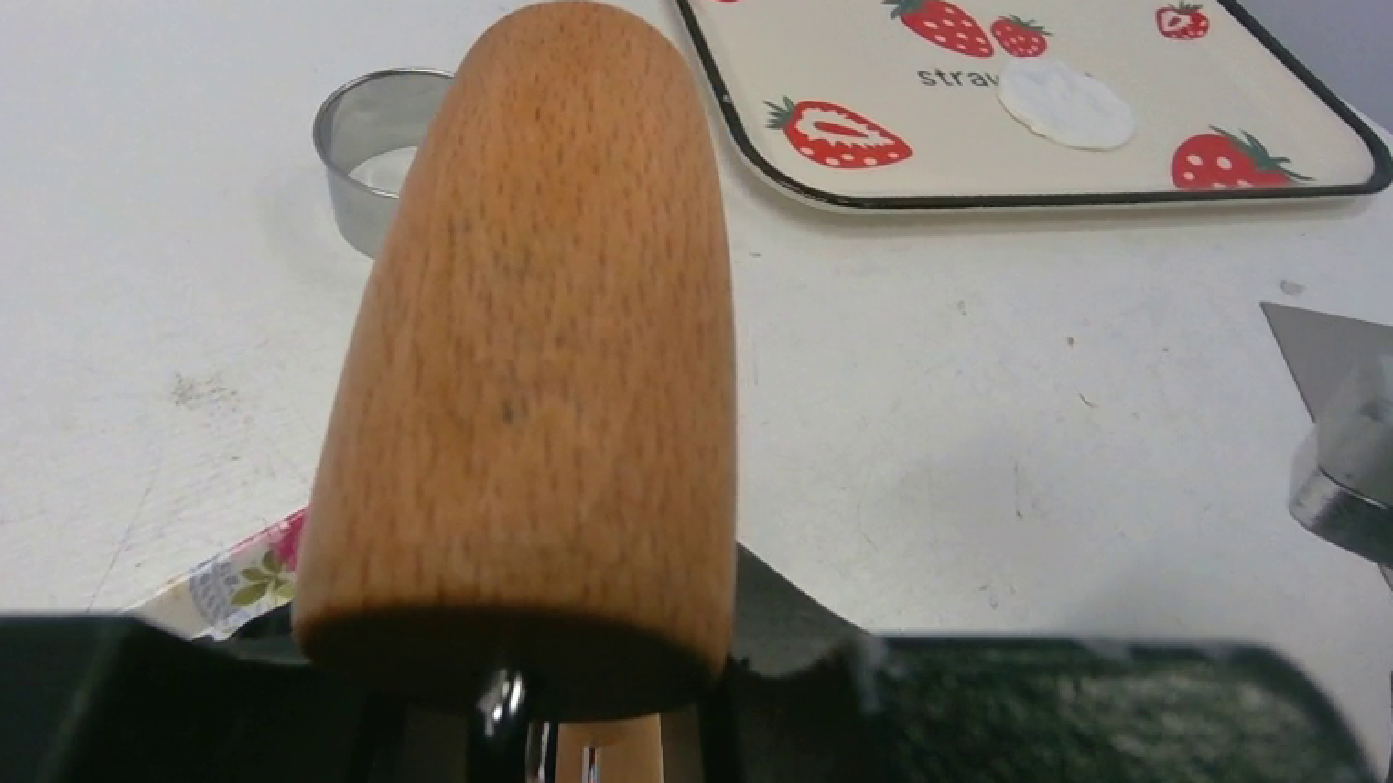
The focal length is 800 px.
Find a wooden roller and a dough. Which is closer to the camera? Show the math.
Wooden roller: at (522, 525), depth ≈ 6.1 cm
Dough: at (1060, 103), depth ≈ 40.4 cm
Depths: 6.1 < 40.4
Answer: wooden roller
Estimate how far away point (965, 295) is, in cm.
32.3
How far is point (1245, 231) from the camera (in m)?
0.374
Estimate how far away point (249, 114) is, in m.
0.322
